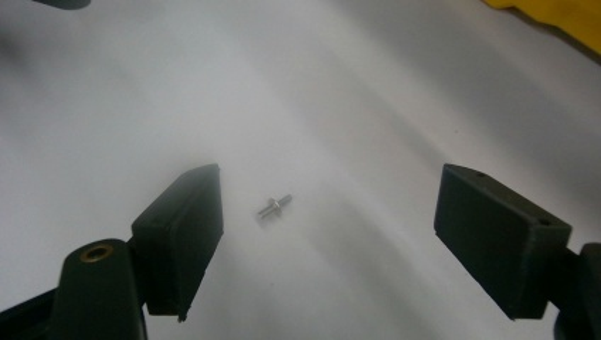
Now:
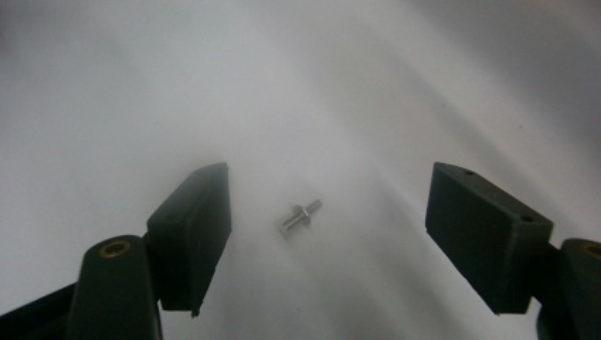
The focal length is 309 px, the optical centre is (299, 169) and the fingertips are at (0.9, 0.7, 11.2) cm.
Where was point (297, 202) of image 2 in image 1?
[271, 195]
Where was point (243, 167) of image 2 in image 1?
[227, 168]
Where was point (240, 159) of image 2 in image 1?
[225, 161]
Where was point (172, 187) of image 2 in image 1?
[160, 190]
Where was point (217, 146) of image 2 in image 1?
[206, 151]
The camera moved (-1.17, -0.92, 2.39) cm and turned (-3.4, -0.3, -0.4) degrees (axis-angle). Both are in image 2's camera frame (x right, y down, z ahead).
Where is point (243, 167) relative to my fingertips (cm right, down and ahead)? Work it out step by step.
Match in image 1: (227, 168)
Lens distortion: small
Without the rotation = (227, 168) rotated by (3.4, 0.3, 0.4) degrees = (229, 149)
Shift in y = 149 - 167 = -18 px
Pixels from centre = 149 - 169 = -20 px
Depth = (focal length * move down - pixels from centre * move ahead) / shift = (309 * (-0.92) - (-20) * 2.39) / (-18) = (-284.28 - (-47.8)) / (-18) = -236.48 / (-18) = 13.1 cm
Right of the camera = (x - centre x) * depth / focal length = (243 - 299) * 13.1 / 309 = -2.4 cm
Down from the camera = (y - centre y) * depth / focal length = (167 - 169) * 13.1 / 309 = -0.1 cm
From the fingertips = (right, down, depth) - fingertips = (-2.4, -0.1, 13.1) - (0.9, 0.7, 11.2) = (-3.3, -0.8, 1.9) cm
Between the fingers? no
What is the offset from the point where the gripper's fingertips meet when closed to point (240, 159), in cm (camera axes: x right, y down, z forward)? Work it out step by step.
Match in image 1: (225, 161)
Lens distortion: small
Without the rotation = (225, 161) rotated by (3.4, 0.3, 0.4) degrees = (227, 142)
Shift in y = 142 - 159 = -17 px
Pixels from centre = 142 - 169 = -27 px
Depth = (focal length * move down - pixels from centre * move ahead) / shift = (309 * (-0.92) - (-27) * 2.39) / (-17) = (-284.28 - (-64.53)) / (-17) = -219.75 / (-17) = 12.9 cm
Right of the camera = (x - centre x) * depth / focal length = (240 - 299) * 12.9 / 309 = -2.5 cm
Down from the camera = (y - centre y) * depth / focal length = (159 - 169) * 12.9 / 309 = -0.4 cm
From the fingertips = (right, down, depth) - fingertips = (-2.5, -0.4, 12.9) - (0.9, 0.7, 11.2) = (-3.4, -1.1, 1.7) cm
Between the fingers? no
